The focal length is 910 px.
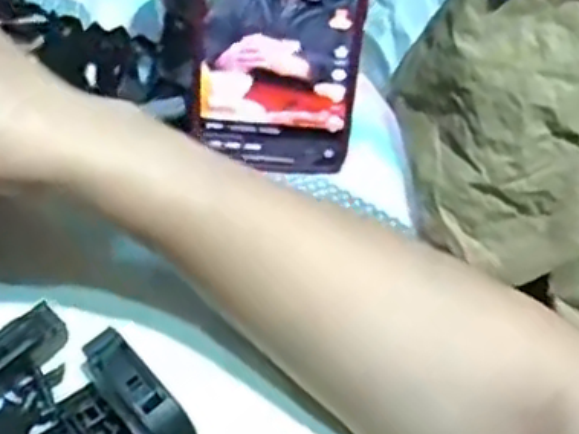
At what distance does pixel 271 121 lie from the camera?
0.44m

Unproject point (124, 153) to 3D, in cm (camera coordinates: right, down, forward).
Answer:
(-5.9, -2.3, 33.0)

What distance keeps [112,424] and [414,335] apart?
12.0 centimetres

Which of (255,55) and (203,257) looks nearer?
(203,257)

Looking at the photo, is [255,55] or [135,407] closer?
[135,407]

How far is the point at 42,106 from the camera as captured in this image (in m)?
0.33

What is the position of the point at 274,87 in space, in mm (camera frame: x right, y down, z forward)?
(-7, -61, 430)

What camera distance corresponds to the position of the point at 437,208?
44.96 inches

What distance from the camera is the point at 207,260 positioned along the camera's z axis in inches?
13.27

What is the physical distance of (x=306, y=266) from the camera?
1.105 feet

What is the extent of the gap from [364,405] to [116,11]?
29.5 centimetres

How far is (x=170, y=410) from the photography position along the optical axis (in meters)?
0.35

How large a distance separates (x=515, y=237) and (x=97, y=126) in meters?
0.86

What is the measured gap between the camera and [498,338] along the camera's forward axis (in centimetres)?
33.0

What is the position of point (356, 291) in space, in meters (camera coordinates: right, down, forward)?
(0.025, 0.027, 0.337)

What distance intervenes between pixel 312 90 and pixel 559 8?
0.64 metres

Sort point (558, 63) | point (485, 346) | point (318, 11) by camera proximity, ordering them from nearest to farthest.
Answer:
point (485, 346), point (318, 11), point (558, 63)

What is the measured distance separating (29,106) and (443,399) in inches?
7.23

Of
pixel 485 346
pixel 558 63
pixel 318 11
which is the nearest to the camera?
pixel 485 346

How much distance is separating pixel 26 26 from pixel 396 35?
3.594ft

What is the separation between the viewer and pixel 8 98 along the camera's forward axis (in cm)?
32.8

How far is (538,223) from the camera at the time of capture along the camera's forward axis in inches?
42.78

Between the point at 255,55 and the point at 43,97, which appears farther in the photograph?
the point at 255,55
